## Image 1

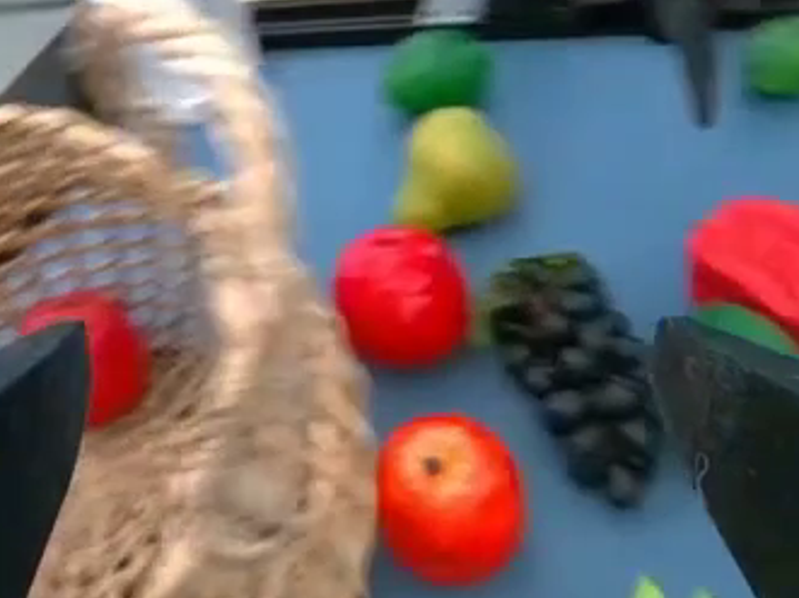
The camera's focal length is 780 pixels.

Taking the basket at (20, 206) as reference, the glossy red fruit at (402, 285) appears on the right side in the photo.
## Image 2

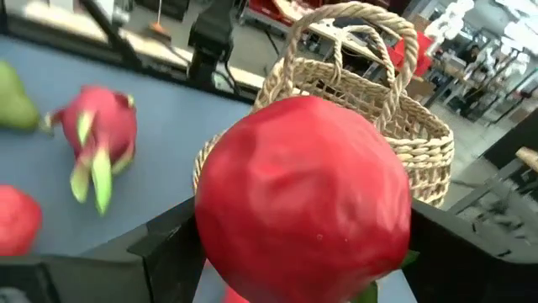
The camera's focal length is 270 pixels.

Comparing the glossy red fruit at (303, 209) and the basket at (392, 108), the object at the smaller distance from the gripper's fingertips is the glossy red fruit.
